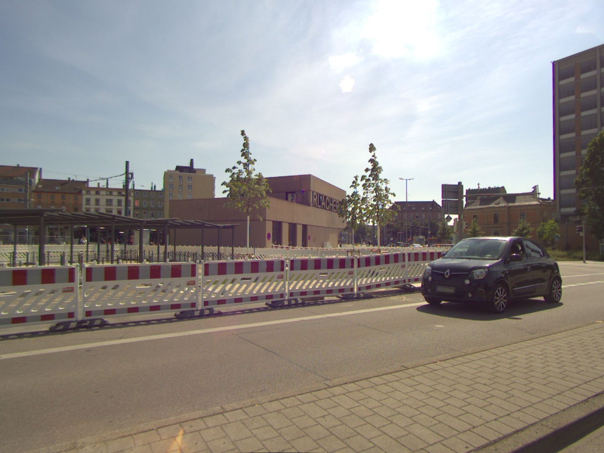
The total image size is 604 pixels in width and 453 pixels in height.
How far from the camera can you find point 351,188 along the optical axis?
23450 mm

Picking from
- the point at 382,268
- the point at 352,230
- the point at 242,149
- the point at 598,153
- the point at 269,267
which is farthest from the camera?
the point at 598,153

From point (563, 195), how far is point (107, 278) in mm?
91632

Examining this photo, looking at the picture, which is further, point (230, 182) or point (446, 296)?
point (230, 182)

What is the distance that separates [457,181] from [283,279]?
22451 mm

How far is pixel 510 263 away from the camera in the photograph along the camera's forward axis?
320 inches

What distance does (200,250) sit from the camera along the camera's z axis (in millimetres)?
24775

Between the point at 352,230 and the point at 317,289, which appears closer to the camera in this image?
the point at 317,289

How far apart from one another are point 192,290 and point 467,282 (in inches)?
275

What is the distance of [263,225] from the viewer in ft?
88.3

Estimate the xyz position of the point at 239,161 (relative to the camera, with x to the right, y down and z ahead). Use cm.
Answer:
(-258, -260, 1522)

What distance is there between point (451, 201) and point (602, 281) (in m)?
18.8

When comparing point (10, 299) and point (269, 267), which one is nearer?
point (269, 267)

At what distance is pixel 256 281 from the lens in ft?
42.3

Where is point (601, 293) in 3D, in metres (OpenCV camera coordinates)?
(7.74, 1.67, 10.05)

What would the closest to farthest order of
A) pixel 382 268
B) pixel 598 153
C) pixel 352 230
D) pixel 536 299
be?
pixel 536 299
pixel 382 268
pixel 352 230
pixel 598 153

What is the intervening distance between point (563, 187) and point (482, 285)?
86.6m

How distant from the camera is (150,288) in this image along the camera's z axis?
11.5 meters

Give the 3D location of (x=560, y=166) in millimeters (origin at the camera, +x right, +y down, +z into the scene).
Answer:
(52663, -11800, 79149)

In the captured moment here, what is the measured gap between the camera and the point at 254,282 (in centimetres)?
1263

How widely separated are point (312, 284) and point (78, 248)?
20046mm

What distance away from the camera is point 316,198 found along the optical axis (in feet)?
123

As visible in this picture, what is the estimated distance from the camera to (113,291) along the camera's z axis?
11.5m
